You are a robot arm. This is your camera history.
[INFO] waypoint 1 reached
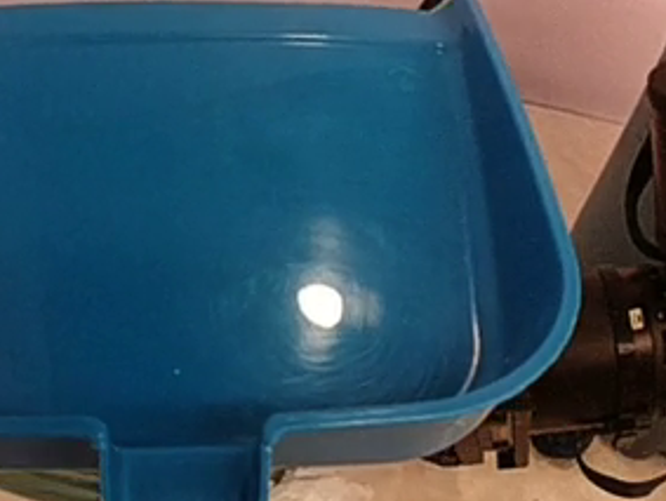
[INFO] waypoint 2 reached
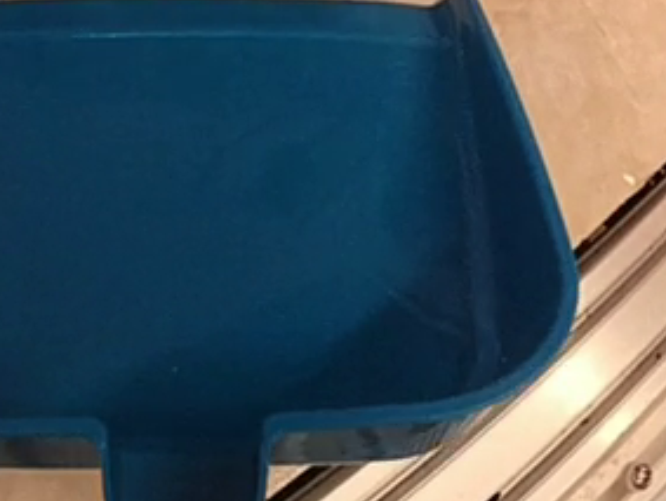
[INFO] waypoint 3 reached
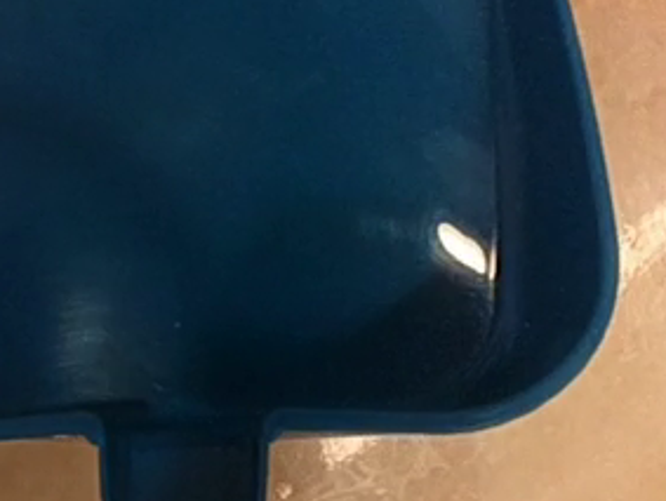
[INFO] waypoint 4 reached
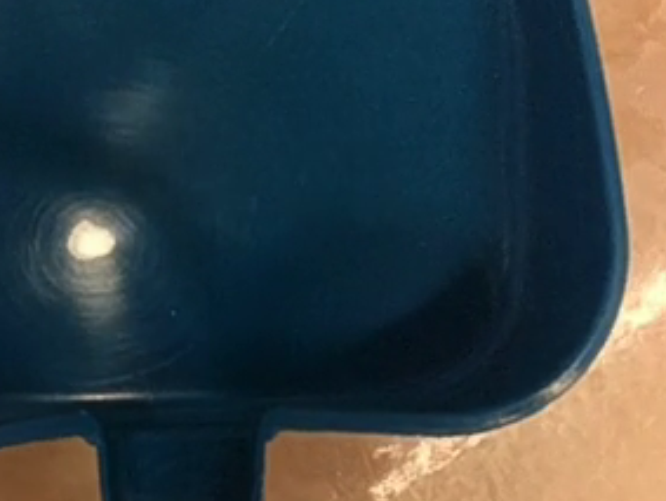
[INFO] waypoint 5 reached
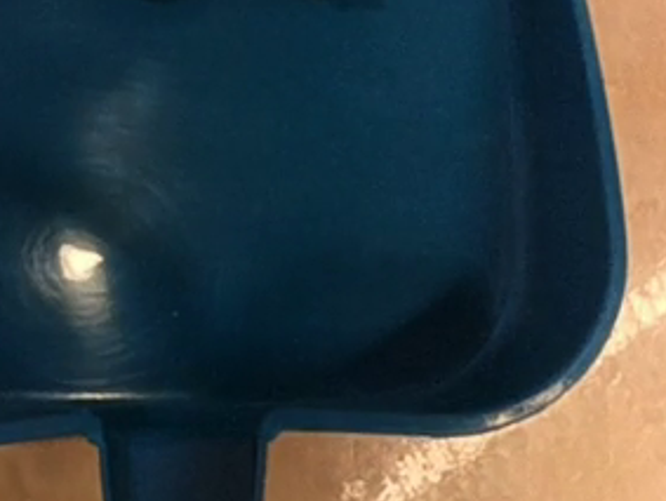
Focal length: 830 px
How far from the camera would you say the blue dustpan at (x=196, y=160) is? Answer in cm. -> 12.2
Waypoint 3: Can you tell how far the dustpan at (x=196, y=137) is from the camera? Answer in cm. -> 13.3
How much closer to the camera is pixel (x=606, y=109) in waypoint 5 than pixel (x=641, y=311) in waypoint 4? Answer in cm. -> 2.9
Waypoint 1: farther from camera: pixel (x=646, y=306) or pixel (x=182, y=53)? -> pixel (x=646, y=306)
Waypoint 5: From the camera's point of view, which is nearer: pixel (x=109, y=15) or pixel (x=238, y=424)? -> pixel (x=238, y=424)
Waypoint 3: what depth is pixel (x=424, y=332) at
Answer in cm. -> 13.5
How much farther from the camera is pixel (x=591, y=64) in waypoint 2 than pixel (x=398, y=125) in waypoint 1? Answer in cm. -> 17.6
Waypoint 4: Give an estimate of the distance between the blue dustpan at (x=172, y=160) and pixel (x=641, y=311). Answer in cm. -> 8.5
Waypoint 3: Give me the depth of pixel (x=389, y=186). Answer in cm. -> 13.8
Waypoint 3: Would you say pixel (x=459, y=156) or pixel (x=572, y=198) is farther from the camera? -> pixel (x=459, y=156)
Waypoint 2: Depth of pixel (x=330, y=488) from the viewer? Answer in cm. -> 26.2
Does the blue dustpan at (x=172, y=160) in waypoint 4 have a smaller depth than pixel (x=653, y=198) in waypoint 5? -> yep
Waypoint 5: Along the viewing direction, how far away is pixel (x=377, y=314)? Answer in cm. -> 12.4
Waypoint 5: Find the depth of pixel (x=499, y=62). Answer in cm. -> 13.1
